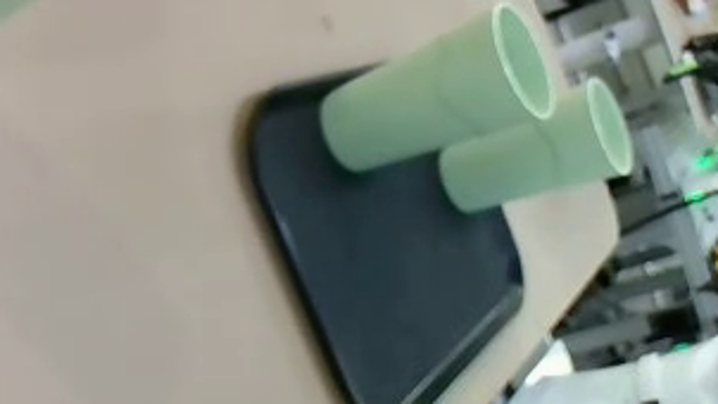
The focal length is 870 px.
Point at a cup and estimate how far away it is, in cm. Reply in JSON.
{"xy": [474, 81], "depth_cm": 56.5}
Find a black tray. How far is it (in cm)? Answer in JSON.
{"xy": [407, 281], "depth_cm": 69.2}
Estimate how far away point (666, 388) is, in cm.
105.8
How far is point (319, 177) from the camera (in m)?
0.630
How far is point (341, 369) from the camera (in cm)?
56.7
